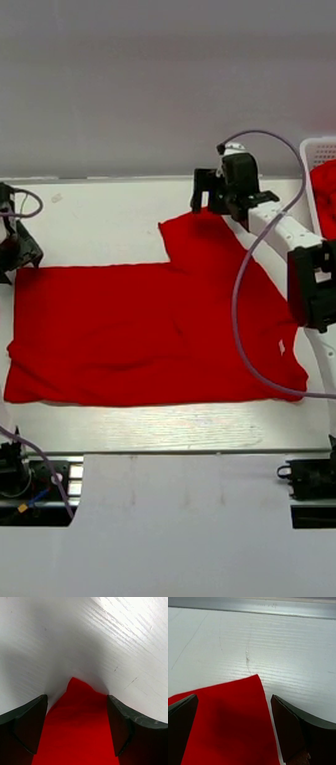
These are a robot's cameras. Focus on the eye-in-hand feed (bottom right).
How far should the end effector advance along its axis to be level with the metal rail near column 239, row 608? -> 4.8 inches
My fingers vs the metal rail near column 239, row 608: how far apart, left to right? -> Right by 0.2 inches
